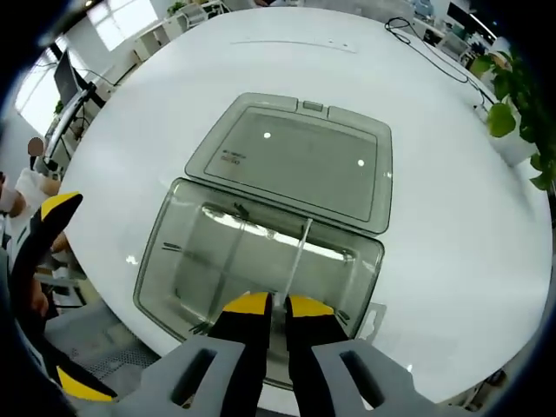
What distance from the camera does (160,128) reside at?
218 millimetres

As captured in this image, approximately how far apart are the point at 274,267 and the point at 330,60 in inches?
13.34

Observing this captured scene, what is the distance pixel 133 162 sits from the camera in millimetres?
206

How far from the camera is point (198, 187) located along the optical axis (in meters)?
0.138

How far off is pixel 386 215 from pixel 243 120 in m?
0.155

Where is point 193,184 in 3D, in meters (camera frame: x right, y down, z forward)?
(-0.069, -0.022, 0.136)

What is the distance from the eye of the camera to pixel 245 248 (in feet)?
0.509

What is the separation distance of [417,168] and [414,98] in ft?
0.511

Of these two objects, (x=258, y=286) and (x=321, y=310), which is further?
(x=258, y=286)

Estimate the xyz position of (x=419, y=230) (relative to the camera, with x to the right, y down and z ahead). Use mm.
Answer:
(140, 18, 144)

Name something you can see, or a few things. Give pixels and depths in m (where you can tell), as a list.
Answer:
- thin clear divider (297, 251)
- box (148, 276): 0.117 m

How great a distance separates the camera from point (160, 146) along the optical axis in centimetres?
20.5

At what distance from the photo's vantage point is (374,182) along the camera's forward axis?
0.131 meters

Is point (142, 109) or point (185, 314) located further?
point (142, 109)

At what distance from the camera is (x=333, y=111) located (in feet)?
0.512

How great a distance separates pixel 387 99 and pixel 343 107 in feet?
0.270

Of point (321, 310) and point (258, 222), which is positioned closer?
point (321, 310)

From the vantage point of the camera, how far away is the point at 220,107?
21.2 centimetres
